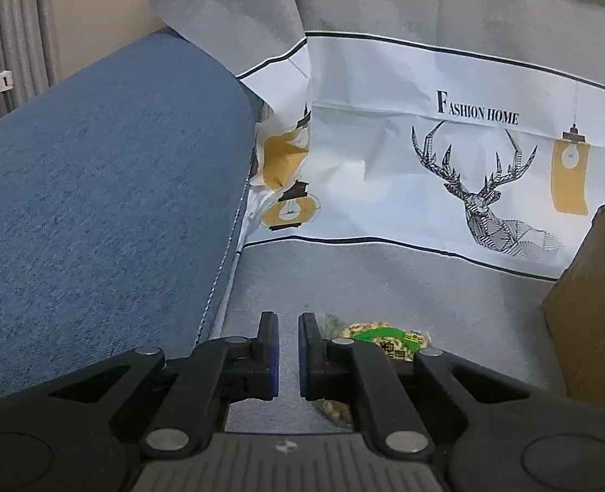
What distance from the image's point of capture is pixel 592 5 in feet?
1.272

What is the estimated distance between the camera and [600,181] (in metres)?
0.470

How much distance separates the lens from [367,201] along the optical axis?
44.7cm

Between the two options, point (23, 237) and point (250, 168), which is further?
point (250, 168)

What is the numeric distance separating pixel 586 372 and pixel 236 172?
0.341 metres

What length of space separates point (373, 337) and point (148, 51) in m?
0.329

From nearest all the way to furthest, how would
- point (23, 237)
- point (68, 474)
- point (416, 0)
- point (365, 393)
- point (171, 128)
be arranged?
point (68, 474), point (365, 393), point (23, 237), point (171, 128), point (416, 0)

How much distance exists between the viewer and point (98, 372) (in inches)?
3.13

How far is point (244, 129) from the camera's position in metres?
0.356

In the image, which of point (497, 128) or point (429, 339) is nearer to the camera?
point (429, 339)

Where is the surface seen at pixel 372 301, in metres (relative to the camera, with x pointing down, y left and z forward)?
(0.047, -0.059, 0.338)

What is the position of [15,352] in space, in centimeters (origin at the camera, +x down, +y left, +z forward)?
(3.8, 9.7, 10.9)

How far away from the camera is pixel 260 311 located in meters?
0.330

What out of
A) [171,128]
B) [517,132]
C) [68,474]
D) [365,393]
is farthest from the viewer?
[517,132]

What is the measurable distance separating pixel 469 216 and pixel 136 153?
14.93 inches

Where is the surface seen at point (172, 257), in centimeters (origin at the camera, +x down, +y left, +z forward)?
(0.6, 6.9, 20.7)

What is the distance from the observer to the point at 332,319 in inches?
12.74

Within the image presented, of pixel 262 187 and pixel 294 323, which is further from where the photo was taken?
pixel 262 187

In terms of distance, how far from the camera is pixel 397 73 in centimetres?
44.5

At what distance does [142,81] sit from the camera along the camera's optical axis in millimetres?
282

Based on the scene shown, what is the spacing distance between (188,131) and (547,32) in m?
0.484

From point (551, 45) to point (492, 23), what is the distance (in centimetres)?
9.5

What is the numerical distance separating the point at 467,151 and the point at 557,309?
0.809 feet
